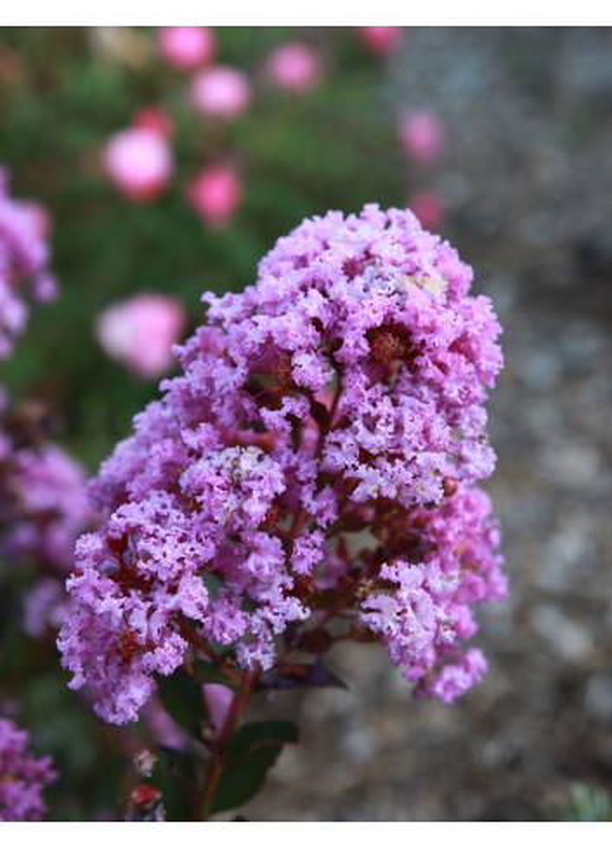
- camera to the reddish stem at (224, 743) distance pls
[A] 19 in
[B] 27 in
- [A]
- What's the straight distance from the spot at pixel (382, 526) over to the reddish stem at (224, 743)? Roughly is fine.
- 3 in.
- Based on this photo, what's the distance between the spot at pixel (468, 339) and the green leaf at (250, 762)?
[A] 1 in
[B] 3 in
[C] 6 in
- [C]
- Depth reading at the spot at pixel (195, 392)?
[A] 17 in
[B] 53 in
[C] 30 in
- [A]
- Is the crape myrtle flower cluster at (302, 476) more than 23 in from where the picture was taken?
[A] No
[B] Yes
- [A]
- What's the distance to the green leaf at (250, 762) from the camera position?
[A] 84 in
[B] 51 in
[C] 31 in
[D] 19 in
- [D]
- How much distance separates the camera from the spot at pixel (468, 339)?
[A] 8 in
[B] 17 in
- [B]
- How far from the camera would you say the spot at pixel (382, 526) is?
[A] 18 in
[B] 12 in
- [A]
